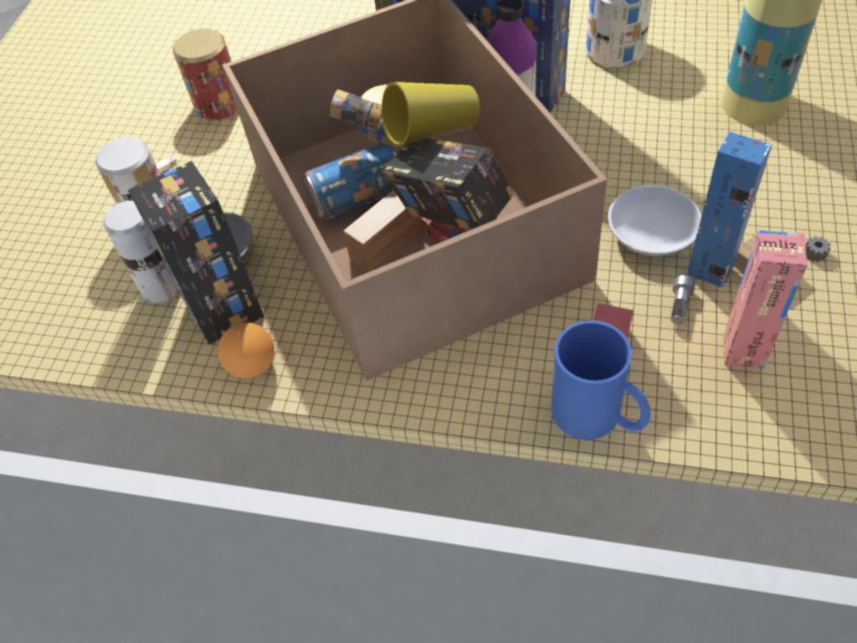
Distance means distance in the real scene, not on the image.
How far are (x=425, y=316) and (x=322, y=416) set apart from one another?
0.161m

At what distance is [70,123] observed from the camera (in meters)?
1.295

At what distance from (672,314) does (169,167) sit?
711 millimetres

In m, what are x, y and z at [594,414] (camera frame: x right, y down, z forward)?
(0.168, 0.093, 0.876)

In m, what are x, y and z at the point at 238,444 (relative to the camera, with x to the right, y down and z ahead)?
(-0.408, 0.265, 1.863)

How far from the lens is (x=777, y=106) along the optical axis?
115.2cm

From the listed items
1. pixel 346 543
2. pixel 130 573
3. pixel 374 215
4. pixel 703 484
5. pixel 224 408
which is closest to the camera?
pixel 346 543

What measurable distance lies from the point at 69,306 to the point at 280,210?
0.288 metres

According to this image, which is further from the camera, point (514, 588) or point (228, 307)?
point (228, 307)

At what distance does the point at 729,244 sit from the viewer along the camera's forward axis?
0.964 m

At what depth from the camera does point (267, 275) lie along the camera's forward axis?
42.92 inches

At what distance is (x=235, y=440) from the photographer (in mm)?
1869

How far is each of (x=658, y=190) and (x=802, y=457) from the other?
376 millimetres

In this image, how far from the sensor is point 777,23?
1049 millimetres

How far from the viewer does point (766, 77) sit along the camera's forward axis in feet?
3.649

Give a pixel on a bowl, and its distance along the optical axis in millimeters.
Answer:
(654, 219), 1087 millimeters

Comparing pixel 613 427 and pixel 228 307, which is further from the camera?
pixel 228 307

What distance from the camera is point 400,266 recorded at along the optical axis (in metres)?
0.863

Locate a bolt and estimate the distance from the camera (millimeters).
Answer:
(681,297), 994 millimeters
